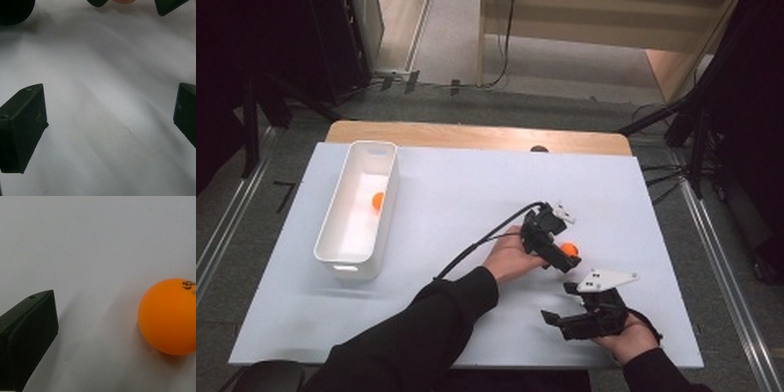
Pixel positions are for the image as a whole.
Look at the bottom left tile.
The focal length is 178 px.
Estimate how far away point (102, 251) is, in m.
0.13
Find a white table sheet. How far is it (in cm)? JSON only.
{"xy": [115, 245], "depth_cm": 13.5}
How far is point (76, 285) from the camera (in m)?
0.12
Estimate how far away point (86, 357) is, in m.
0.10
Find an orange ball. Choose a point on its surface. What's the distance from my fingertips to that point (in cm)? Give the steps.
Where the fingertips would meet: at (140, 297), depth ≈ 11.2 cm
Orange ball: at (177, 316), depth ≈ 8.0 cm
Ahead = object depth − fingertip depth = 8.0 − 11.2 = -3.2 cm
Right of the fingertips ≈ 1.4 cm
Down from the fingertips ≈ 0.8 cm
Straight-line distance = √(ahead² + right² + down²) = √((-3.2)² + 1.4² + 0.8²) = 3.6 cm
